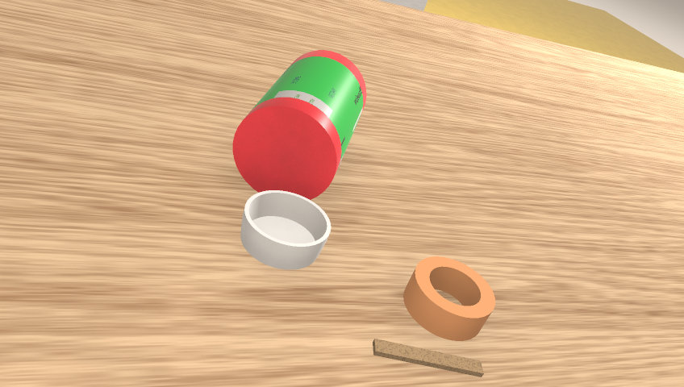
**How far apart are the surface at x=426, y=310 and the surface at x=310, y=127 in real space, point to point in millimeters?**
128 millimetres

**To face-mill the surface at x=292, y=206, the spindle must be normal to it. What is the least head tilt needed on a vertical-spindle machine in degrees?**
85°

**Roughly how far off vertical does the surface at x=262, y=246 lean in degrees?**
5°

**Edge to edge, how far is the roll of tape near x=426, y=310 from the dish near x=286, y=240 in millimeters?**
54 millimetres

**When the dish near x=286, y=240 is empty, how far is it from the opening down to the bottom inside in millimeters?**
17 millimetres

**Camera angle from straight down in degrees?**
58°

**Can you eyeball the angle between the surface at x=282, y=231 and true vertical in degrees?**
90°

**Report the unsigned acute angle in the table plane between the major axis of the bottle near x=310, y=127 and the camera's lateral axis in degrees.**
79°

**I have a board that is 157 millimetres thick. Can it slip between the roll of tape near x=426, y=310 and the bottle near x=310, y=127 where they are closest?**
no

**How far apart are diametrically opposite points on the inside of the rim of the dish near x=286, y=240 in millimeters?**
47 millimetres

